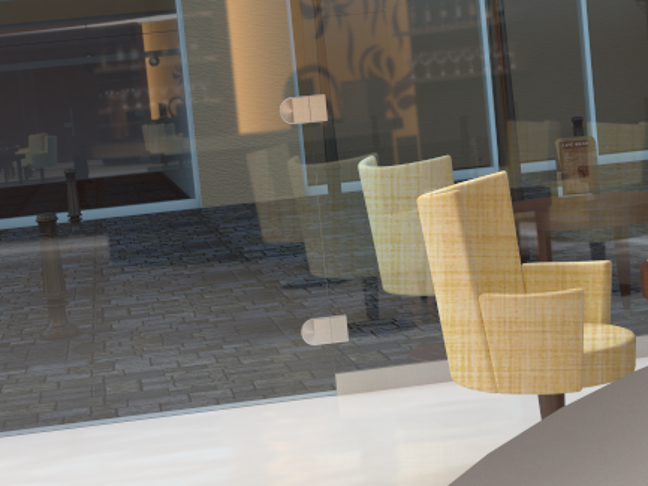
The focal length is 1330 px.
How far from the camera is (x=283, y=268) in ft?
19.5

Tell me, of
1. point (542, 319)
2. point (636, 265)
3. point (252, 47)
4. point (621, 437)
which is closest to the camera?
point (621, 437)

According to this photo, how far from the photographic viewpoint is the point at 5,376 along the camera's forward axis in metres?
5.79

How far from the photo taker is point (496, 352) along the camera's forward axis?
430cm

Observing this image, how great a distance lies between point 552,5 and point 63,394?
9.21 feet

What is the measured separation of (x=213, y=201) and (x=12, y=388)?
1203 millimetres

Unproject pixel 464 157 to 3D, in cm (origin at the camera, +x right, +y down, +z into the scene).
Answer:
(64, -39, 604)

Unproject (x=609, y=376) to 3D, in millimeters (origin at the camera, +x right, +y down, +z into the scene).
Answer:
(918, 427, 4349)

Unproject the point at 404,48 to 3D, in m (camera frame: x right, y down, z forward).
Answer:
(0.36, -0.87, 5.95)

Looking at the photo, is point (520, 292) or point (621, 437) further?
point (520, 292)

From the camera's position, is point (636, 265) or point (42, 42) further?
point (636, 265)

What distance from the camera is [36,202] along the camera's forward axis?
5.74m

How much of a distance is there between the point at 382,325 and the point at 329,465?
1.23 m

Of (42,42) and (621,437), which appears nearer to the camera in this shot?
(621,437)

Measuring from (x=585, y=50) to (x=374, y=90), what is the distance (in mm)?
998

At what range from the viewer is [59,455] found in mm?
5427

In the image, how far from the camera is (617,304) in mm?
6231

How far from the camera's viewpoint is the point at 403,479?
15.4 ft

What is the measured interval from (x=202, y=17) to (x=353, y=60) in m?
0.70

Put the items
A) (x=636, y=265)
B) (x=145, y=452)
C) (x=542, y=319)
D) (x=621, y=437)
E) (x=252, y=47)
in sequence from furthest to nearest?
(x=636, y=265)
(x=252, y=47)
(x=145, y=452)
(x=542, y=319)
(x=621, y=437)

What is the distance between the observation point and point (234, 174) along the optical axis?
5.87 meters

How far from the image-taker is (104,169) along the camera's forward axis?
5.77 m

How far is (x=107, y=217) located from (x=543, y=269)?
200cm
